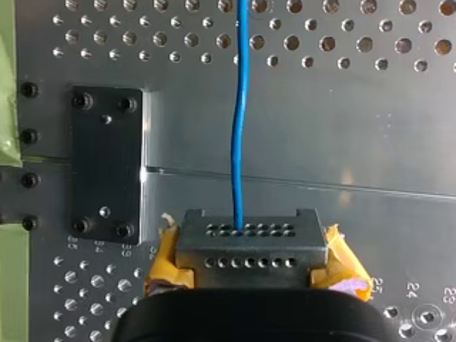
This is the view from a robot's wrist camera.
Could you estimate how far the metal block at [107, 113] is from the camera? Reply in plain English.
27.0 cm or so.
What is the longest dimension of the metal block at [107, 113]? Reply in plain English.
Approximately 9.7 cm.
